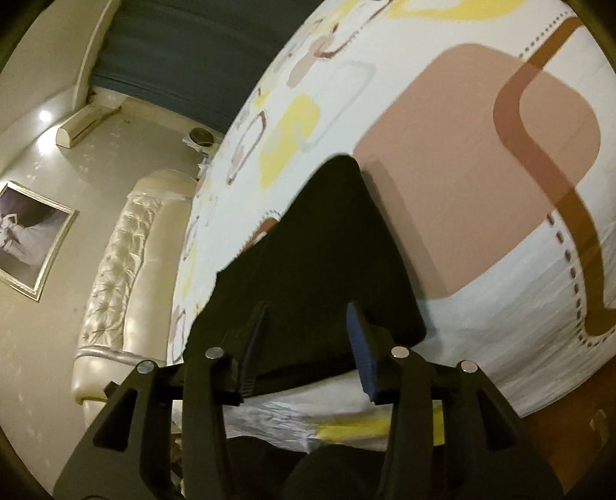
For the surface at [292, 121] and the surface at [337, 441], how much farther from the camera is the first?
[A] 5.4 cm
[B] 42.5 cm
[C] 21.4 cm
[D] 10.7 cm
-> C
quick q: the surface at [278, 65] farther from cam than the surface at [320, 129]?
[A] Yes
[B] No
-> A
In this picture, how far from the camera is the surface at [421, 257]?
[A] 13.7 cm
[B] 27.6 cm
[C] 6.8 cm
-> A
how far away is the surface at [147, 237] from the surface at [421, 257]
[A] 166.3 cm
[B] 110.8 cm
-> A
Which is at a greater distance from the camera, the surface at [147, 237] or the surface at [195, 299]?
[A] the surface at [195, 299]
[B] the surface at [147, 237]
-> B
